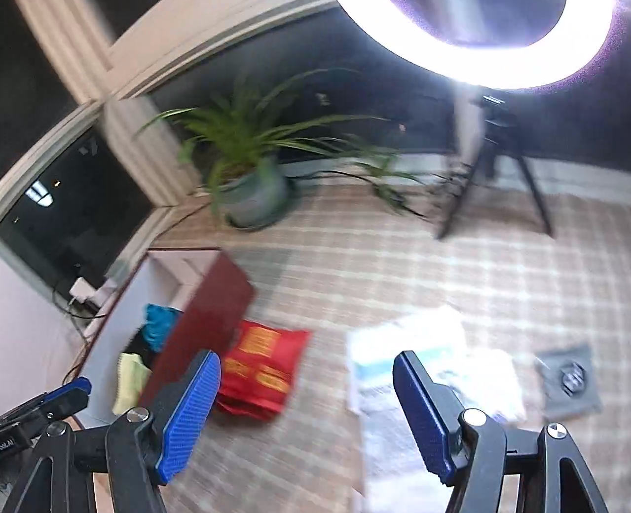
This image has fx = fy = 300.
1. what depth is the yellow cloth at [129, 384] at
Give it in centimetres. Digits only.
31.7
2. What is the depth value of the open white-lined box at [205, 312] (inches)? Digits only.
14.1
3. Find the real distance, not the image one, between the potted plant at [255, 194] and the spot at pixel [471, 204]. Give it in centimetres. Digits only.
34.7
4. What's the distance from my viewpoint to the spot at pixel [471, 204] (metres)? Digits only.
0.420
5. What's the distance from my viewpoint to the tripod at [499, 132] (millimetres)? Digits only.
274
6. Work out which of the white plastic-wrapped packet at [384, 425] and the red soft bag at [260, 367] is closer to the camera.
white plastic-wrapped packet
